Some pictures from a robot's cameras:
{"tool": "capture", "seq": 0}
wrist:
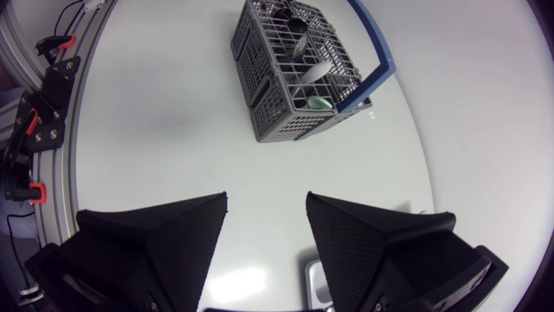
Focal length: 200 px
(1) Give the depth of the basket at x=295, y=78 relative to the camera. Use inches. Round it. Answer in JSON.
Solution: {"answer_in": 9}
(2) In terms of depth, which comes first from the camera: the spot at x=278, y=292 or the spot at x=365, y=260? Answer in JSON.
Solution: {"answer": "spot at x=365, y=260"}
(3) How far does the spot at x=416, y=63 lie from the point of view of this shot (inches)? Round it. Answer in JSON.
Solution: {"answer_in": 20}
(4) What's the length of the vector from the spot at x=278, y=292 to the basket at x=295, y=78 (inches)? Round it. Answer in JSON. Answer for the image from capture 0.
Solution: {"answer_in": 12}
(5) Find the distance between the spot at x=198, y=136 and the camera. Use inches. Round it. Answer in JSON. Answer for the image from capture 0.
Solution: {"answer_in": 11}
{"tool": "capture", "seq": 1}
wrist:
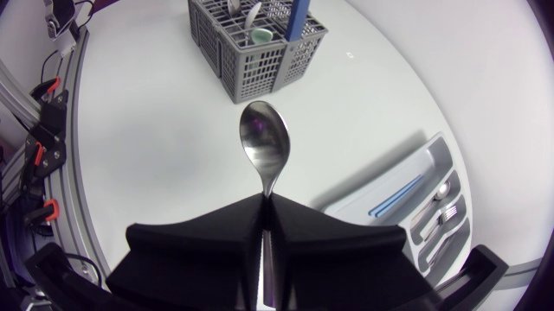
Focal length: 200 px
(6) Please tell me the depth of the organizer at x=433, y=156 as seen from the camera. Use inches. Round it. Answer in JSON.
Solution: {"answer_in": 14}
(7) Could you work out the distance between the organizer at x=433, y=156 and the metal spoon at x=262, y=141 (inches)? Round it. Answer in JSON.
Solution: {"answer_in": 18}
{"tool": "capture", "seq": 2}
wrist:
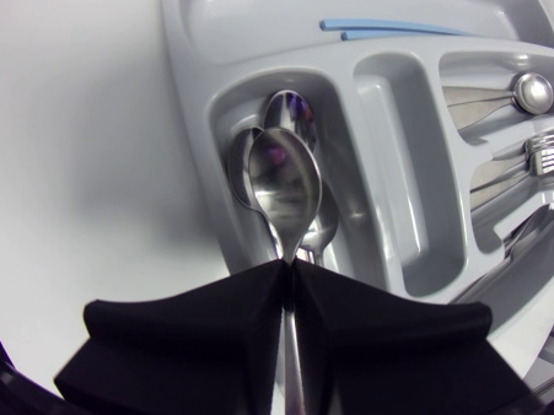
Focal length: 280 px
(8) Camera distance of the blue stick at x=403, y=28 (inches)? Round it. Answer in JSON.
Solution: {"answer_in": 6}
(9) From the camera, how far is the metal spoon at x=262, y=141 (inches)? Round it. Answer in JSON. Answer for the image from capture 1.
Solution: {"answer_in": 4}
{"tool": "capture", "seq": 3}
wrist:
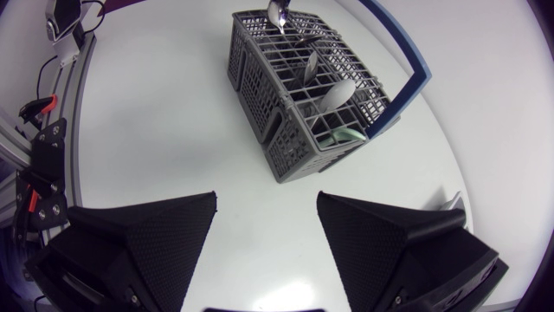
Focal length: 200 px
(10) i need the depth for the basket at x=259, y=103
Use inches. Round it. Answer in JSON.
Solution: {"answer_in": 10}
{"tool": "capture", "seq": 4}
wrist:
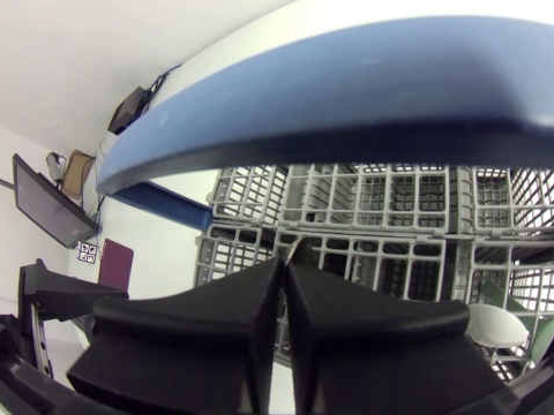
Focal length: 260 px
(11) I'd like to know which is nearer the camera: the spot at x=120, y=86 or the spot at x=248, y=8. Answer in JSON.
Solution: {"answer": "spot at x=248, y=8"}
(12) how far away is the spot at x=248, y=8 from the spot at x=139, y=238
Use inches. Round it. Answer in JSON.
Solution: {"answer_in": 23}
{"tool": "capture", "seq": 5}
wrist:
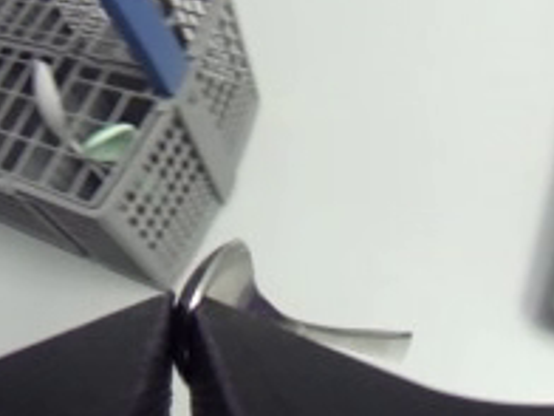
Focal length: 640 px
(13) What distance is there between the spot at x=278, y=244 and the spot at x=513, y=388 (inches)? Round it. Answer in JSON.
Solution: {"answer_in": 6}
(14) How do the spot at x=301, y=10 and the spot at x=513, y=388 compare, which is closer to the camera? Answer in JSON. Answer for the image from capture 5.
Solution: {"answer": "spot at x=513, y=388"}
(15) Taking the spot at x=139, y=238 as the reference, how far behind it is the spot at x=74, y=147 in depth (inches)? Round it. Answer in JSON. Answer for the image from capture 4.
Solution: {"answer_in": 41}
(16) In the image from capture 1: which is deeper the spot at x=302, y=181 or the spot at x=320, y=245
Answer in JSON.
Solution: {"answer": "spot at x=302, y=181"}
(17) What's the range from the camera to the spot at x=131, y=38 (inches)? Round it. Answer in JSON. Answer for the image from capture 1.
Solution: {"answer_in": 13}
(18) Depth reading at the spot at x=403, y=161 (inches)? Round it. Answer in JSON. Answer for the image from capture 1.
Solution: {"answer_in": 11}
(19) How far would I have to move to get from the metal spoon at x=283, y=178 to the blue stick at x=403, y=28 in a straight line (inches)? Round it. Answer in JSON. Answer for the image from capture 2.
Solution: {"answer_in": 6}
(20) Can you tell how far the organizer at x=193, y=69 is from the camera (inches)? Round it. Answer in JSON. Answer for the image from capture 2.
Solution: {"answer_in": 4}
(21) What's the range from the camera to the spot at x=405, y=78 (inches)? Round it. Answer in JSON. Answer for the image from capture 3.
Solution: {"answer_in": 20}
